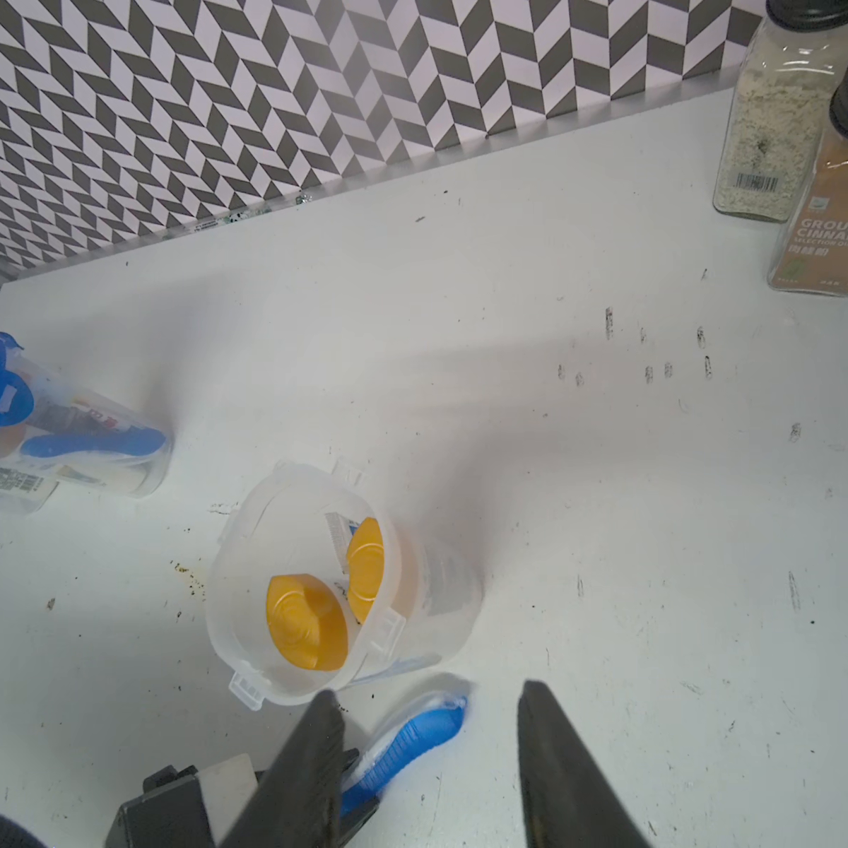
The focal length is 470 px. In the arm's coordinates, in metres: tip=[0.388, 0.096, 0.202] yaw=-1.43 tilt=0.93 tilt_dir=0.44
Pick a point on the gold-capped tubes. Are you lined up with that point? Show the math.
Gold-capped tubes: at (307, 621)
Spot straight below the gripper: (534, 686)
Gap right in the picture ≈ -0.063 m
Gap up in the picture ≈ 0.022 m
Picture right, in the arm's axes = (cos(yaw), sin(yaw)) = (cos(-1.43), sin(-1.43)) = (0.140, -0.990)
Picture up, in the arm's axes = (-sin(yaw), cos(yaw)) = (0.990, 0.140)
Move = gap right · picture right + gap up · picture up = -0.063 · (0.140, -0.990) + 0.022 · (0.990, 0.140) = (0.013, 0.065) m
Goal = tip + move = (0.388, 0.096) + (0.013, 0.065) = (0.401, 0.161) m
Length of the move = √(0.013² + 0.065²) = 0.066 m
Lined up (within 0.02 m)? 0.066 ≥ 0.02, so no
